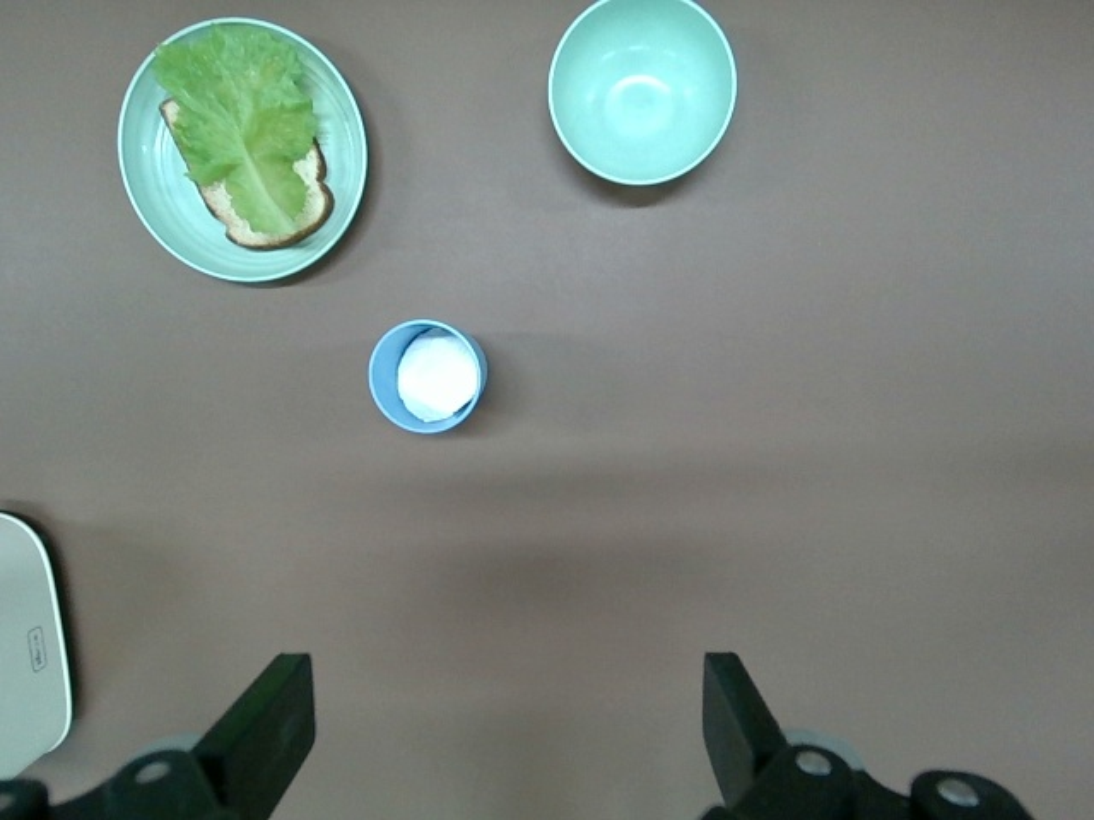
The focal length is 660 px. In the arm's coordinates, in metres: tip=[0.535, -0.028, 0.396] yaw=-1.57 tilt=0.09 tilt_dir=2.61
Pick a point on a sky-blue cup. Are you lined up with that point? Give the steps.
Sky-blue cup: pixel (388, 351)
Where the gripper would land: (563, 410)
Error right in the picture: about -0.129 m
Error up in the picture: about 0.056 m
Picture right, in the arm's axes = (cos(yaw), sin(yaw)) = (cos(-1.57), sin(-1.57)) = (0.001, -1.000)
Picture up, in the arm's axes = (-sin(yaw), cos(yaw)) = (1.000, 0.001)
Move = error right * picture right + error up * picture up = -0.129 * (0.001, -1.000) + 0.056 * (1.000, 0.001) = (0.056, 0.129) m
New position = tip + move = (0.535, -0.028) + (0.056, 0.129) = (0.591, 0.101) m
Distance to move = sqrt(0.056^2 + 0.129^2) = 0.141 m
Lined up (within 0.02 m)? 0.141 >= 0.02, so no
